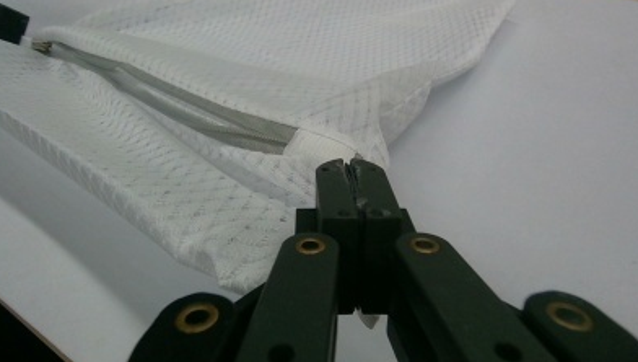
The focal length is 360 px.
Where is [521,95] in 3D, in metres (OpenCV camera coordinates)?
(0.141, -0.059, 0.241)

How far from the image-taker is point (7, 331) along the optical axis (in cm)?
14.9

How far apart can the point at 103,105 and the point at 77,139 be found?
40mm

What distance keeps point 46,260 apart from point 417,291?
18.5 cm

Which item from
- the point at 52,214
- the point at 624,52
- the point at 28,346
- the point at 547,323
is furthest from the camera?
the point at 624,52

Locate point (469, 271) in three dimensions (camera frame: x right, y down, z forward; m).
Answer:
(0.027, 0.016, 0.064)

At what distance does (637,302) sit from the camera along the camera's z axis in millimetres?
147

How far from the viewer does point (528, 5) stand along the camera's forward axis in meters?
0.33

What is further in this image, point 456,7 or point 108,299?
point 456,7

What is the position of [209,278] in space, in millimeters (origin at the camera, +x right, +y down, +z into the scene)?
(-49, 44, 160)

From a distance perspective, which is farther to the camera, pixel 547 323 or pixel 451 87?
pixel 451 87

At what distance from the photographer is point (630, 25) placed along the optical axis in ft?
0.99

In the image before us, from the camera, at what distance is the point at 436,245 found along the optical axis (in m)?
0.07

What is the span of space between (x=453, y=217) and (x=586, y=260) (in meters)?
0.06

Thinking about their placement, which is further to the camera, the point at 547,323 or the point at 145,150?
the point at 145,150

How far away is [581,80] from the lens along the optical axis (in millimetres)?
251

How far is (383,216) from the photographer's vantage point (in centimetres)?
7.9

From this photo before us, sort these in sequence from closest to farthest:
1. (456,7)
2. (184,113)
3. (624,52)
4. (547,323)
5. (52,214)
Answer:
(547,323)
(52,214)
(184,113)
(624,52)
(456,7)

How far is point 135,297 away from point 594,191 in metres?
0.23

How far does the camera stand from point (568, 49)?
279 mm

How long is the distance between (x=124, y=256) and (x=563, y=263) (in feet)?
0.67

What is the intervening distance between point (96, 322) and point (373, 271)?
134 mm

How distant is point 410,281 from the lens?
6.4cm
